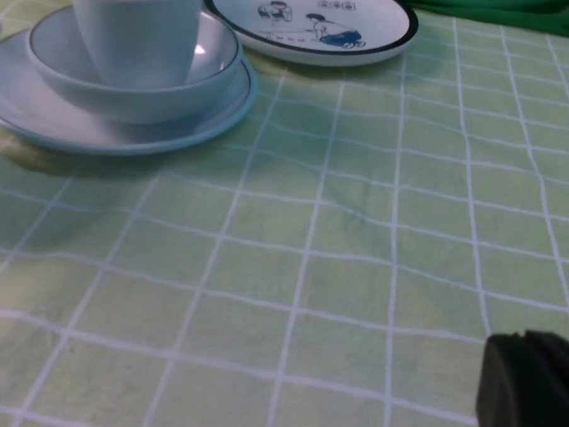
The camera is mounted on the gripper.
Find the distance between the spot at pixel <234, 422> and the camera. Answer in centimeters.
23.3 centimeters
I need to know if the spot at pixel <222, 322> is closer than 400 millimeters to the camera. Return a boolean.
true
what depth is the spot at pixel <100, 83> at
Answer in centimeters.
37.8 centimeters
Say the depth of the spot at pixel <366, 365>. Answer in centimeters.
26.0 centimeters
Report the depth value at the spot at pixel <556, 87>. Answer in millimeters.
500 millimeters
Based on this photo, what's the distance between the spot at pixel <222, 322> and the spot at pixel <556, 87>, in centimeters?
39.1 centimeters
